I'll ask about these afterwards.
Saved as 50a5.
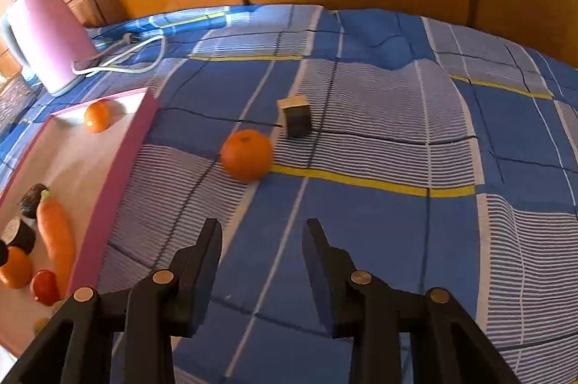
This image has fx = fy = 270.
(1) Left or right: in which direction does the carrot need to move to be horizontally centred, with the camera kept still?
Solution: right
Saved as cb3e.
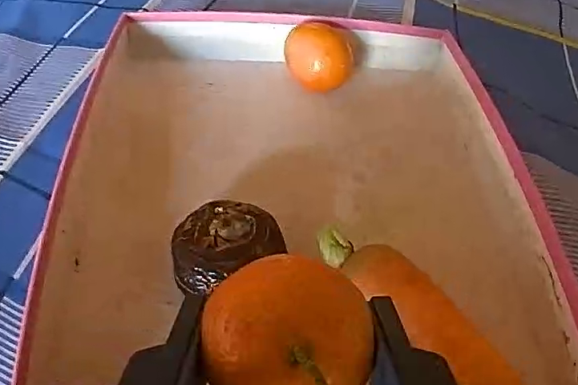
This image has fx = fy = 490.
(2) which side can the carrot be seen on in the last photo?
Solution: right
